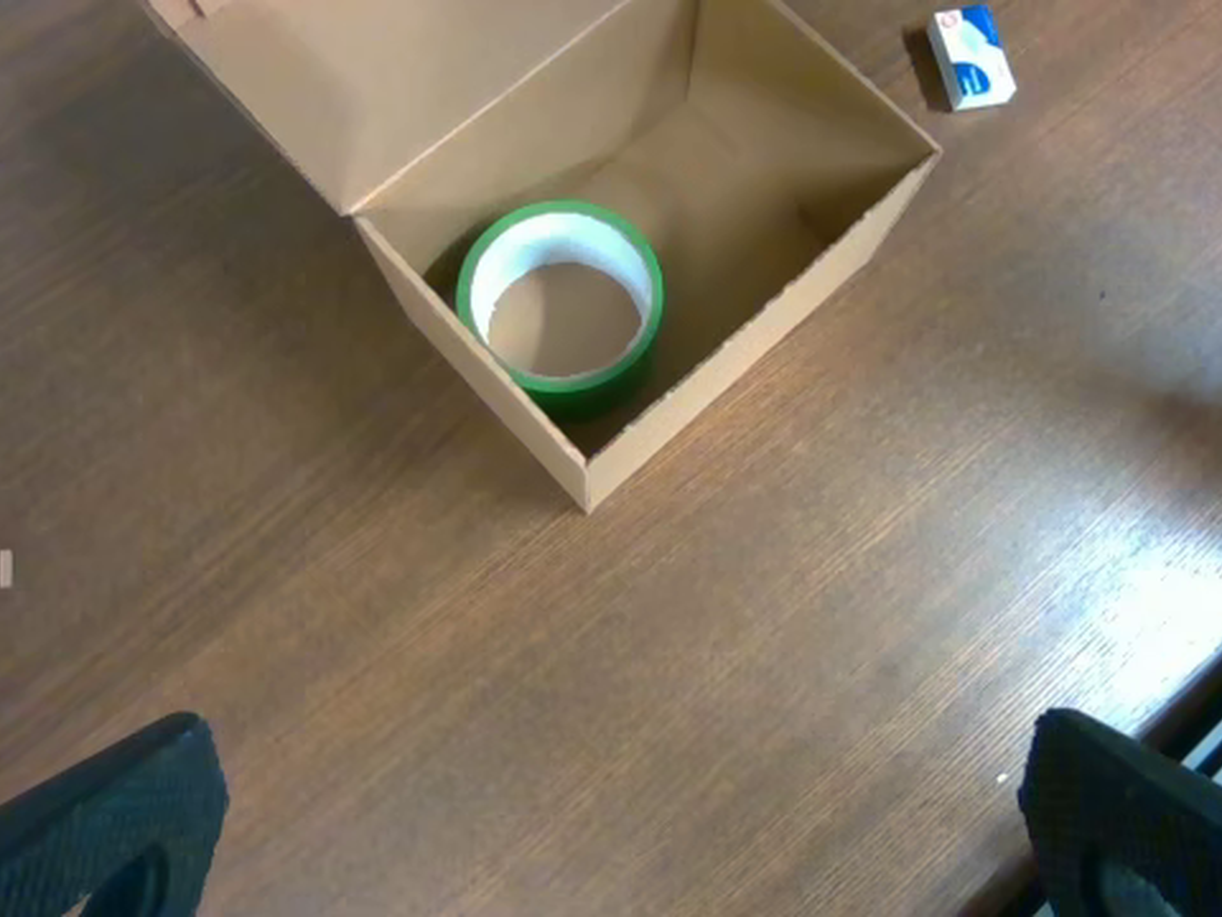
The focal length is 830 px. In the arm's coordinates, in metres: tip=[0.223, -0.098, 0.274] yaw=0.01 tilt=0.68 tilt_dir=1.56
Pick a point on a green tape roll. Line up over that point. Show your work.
Green tape roll: pixel (556, 230)
Spot straight below the gripper: (621, 676)
Offset right in the image ≈ -0.033 m
Offset up in the image ≈ 0.203 m
Image right, in the arm's axes = (cos(yaw), sin(yaw)) = (cos(0.01), sin(0.01)) = (1.000, 0.010)
Image up, in the arm's axes = (-sin(yaw), cos(yaw)) = (-0.010, 1.000)
Move = offset right × image right + offset up × image up = -0.033 × (1.000, 0.010) + 0.203 × (-0.010, 1.000) = (-0.035, 0.203) m
Target = tip + move = (0.223, -0.098) + (-0.035, 0.203) = (0.188, 0.105) m
Distance to move = √((-0.035)² + 0.203²) = 0.206 m
Lined up before the move (within 0.02 m)? 0.206 ≥ 0.02, so no
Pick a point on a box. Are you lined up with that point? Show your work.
Box: pixel (978, 80)
Spot straight below the gripper: (621, 676)
Offset right in the image ≈ 0.184 m
Offset up in the image ≈ 0.304 m
Image right, in the arm's axes = (cos(yaw), sin(yaw)) = (cos(0.01), sin(0.01)) = (1.000, 0.010)
Image up, in the arm's axes = (-sin(yaw), cos(yaw)) = (-0.010, 1.000)
Move = offset right × image right + offset up × image up = 0.184 × (1.000, 0.010) + 0.304 × (-0.010, 1.000) = (0.181, 0.306) m
Target = tip + move = (0.223, -0.098) + (0.181, 0.306) = (0.404, 0.208) m
Distance to move = √(0.181² + 0.306²) = 0.356 m
Lined up (within 0.02 m)? 0.356 ≥ 0.02, so no
